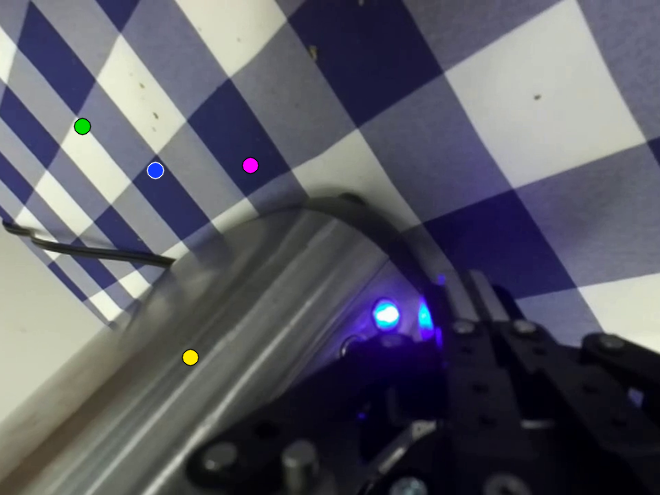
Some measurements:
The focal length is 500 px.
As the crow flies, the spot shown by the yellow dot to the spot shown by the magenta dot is 10.8 cm.
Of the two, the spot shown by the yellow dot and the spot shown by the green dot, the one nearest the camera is the spot shown by the yellow dot.
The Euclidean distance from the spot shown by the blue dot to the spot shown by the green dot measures 5.5 cm.
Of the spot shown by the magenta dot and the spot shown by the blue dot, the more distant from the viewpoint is the spot shown by the blue dot.
